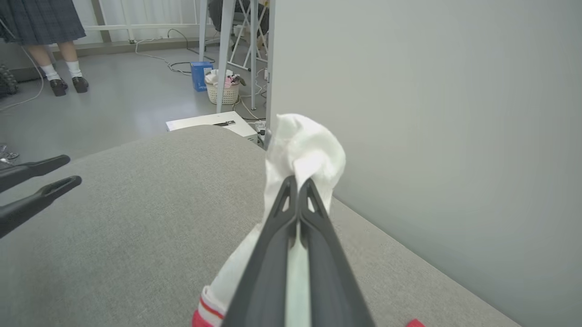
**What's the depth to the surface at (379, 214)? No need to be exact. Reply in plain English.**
The depth is 61 cm.

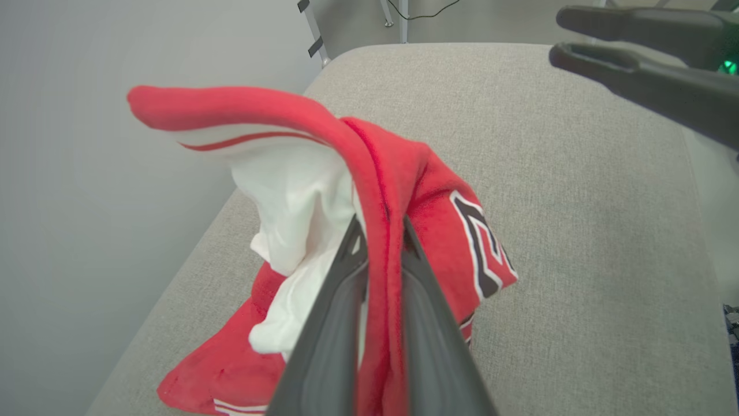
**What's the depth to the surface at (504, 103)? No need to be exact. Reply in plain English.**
The depth is 35 cm.

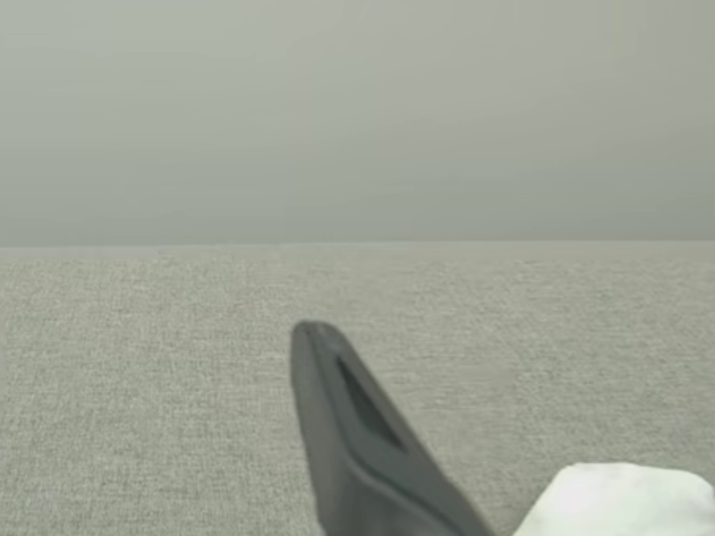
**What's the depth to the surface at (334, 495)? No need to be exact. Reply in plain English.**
The depth is 9 cm.

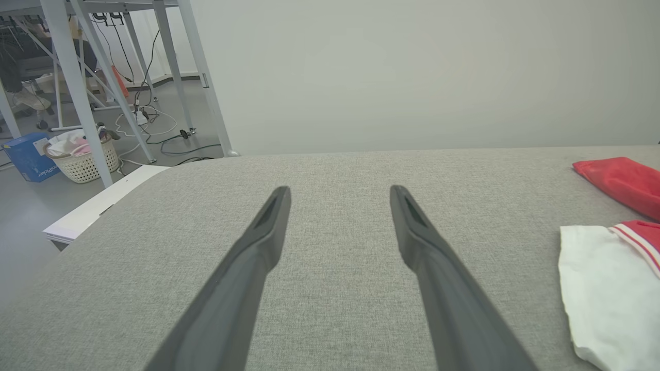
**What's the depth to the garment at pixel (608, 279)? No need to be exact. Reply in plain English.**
The depth is 19 cm.

